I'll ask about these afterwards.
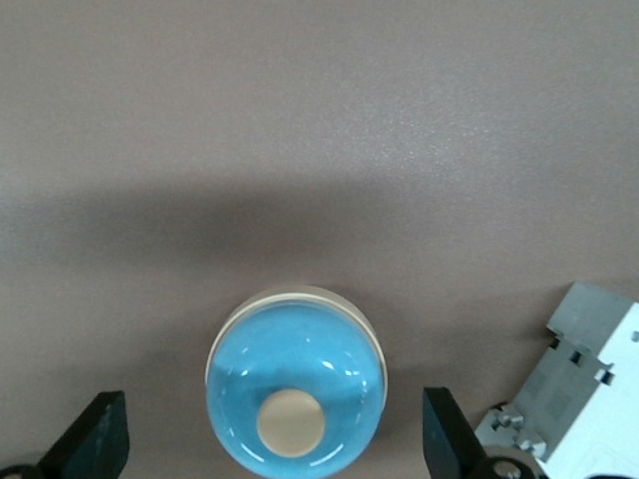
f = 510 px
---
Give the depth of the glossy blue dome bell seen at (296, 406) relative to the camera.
Close to 14.7 centimeters.

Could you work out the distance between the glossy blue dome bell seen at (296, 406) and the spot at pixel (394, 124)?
~10.0 centimeters

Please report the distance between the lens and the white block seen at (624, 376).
15.3 centimeters, roughly.

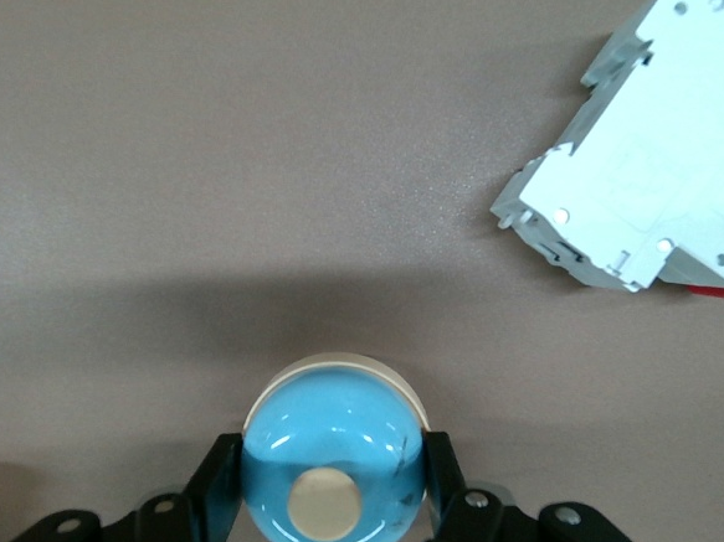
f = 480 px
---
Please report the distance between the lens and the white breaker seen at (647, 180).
Somewhere near 12.6 centimeters.

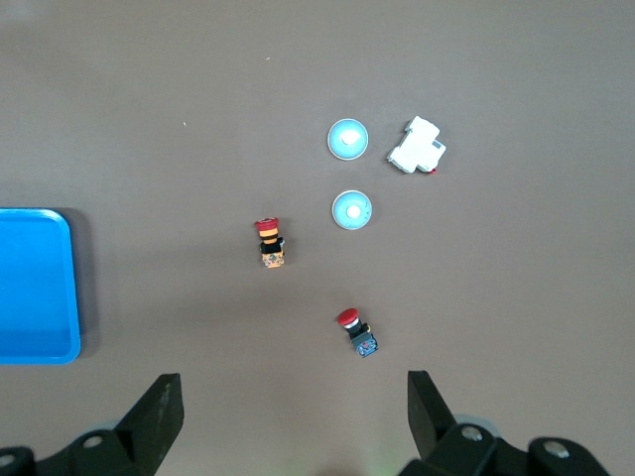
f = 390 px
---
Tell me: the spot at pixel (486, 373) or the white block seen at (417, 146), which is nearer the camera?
Pretty sure it's the white block seen at (417, 146).

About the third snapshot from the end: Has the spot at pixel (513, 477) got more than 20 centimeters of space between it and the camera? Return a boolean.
False

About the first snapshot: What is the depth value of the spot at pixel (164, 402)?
Close to 18.9 centimeters.

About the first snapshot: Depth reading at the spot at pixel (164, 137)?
That's 17.8 centimeters.

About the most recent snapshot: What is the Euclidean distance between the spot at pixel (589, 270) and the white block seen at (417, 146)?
37.4 centimeters

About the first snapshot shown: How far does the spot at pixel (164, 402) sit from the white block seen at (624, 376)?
Somewhere around 15.4 centimeters.

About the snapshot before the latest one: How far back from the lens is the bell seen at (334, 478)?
12.7 centimeters from the camera.

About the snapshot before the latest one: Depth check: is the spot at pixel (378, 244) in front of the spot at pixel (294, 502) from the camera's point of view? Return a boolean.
False

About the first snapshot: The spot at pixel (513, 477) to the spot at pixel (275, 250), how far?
It's about 10.6 centimeters.

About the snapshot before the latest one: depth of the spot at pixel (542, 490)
Roughly 16.4 centimeters.

